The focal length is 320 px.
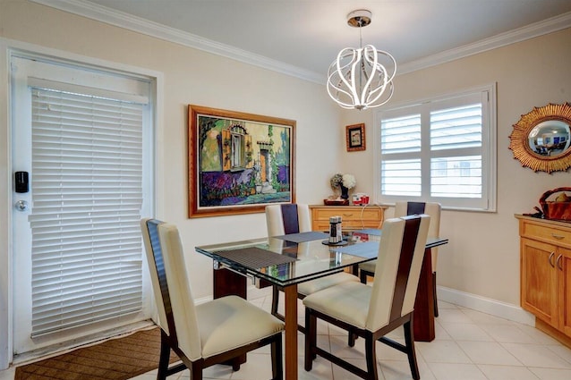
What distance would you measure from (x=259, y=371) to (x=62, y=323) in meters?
1.51

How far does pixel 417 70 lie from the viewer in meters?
3.49

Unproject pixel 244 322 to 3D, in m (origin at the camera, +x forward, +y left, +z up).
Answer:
(1.67, 0.21, -0.68)

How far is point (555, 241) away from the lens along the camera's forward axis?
7.72ft

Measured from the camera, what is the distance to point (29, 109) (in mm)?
2238

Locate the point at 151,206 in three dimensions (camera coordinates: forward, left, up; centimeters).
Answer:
(275, 114, -14)

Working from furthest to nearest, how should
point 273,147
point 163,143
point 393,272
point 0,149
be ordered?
1. point 273,147
2. point 163,143
3. point 0,149
4. point 393,272

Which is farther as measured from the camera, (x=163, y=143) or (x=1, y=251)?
(x=163, y=143)

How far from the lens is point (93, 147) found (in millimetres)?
2484

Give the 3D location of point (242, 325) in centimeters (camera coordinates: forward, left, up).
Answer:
(164, 22, -69)

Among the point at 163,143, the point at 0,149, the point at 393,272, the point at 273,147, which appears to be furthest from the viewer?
the point at 273,147

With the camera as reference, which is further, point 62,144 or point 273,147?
point 273,147

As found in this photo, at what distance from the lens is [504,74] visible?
2.90 metres

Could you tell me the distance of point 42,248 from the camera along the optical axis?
230 centimetres

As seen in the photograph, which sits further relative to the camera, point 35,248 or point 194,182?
point 194,182

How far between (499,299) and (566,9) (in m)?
2.41

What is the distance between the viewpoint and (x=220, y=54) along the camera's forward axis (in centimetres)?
310

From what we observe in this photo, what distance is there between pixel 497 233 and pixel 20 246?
382 centimetres

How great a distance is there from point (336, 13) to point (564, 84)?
6.24ft

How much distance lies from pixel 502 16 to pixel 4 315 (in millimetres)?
4156

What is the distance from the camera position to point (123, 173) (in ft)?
8.62

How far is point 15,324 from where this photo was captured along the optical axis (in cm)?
220

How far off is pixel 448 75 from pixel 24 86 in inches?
142
